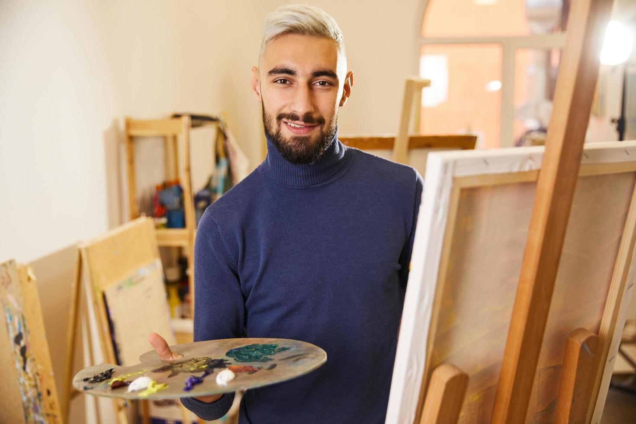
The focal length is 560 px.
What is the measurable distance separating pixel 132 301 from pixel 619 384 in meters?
2.79

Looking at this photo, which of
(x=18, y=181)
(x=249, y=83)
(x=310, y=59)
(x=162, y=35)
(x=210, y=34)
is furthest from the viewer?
(x=249, y=83)

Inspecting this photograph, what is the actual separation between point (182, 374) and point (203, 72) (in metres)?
2.95

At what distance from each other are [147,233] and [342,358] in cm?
145

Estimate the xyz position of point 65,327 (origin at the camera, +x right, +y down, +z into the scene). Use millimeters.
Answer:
(-947, 432, 2082)

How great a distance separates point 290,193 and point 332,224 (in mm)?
109

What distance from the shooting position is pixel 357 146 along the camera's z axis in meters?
2.10

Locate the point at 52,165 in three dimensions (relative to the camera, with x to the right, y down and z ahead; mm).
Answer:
(-940, -163, 1969)

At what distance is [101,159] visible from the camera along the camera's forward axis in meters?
2.30

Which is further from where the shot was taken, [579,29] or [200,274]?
[200,274]

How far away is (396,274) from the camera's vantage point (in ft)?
3.67

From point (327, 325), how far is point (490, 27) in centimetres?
462

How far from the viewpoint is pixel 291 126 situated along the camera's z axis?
3.56ft

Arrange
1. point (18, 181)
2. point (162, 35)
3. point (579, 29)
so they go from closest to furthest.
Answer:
point (579, 29) < point (18, 181) < point (162, 35)

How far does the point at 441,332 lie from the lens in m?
0.77

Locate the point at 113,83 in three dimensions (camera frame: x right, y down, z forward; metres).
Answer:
(-0.88, -0.55, 2.38)

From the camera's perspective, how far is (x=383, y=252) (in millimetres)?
1085

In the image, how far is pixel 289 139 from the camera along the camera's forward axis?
109 centimetres

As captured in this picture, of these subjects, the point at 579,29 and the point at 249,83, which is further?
the point at 249,83

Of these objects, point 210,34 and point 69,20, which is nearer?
point 69,20

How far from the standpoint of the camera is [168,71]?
2943 millimetres

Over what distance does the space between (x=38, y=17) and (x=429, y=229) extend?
1.74 metres

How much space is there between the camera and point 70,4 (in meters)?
2.05
